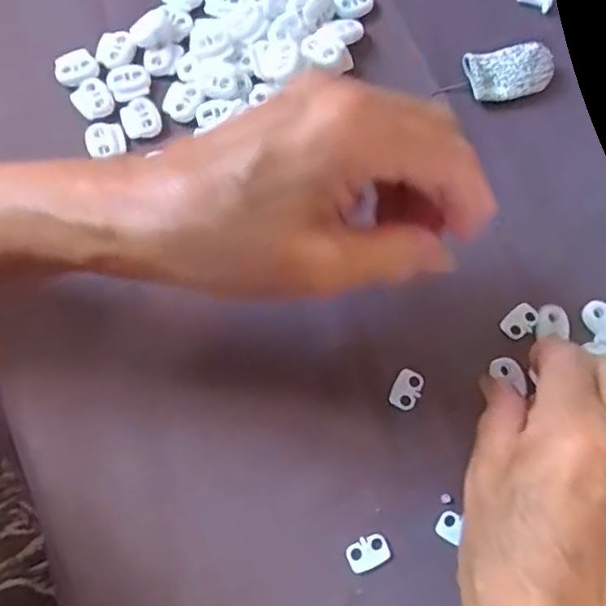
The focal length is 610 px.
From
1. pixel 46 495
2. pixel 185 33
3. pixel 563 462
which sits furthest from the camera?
pixel 185 33

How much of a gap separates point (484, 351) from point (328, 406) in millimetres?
80

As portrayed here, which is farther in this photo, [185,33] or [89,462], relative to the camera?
[185,33]

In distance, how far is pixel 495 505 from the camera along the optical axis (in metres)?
0.22

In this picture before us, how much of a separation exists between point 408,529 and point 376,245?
0.14m

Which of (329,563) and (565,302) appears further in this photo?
(565,302)

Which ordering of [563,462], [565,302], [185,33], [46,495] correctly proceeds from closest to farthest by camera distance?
[563,462] → [46,495] → [565,302] → [185,33]

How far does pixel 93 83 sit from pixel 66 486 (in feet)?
0.66

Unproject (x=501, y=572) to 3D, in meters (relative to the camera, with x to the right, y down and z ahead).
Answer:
(0.067, 0.091, 0.207)

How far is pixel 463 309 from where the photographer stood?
302mm

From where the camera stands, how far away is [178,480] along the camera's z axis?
10.94 inches

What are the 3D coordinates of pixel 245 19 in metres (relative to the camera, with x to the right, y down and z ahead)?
(-0.031, -0.151, 0.328)

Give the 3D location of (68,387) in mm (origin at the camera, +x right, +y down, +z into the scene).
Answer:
(-104, 37, 272)

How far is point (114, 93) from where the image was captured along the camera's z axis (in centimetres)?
32.5

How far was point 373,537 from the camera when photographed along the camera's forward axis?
0.901 ft

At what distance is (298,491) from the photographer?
27.9 cm

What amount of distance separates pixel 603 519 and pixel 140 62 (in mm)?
299

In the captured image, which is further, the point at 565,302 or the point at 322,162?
the point at 565,302

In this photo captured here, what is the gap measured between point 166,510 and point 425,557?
0.12m

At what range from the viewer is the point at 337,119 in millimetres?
186

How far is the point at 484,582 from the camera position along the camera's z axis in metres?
0.21

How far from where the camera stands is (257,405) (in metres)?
0.29
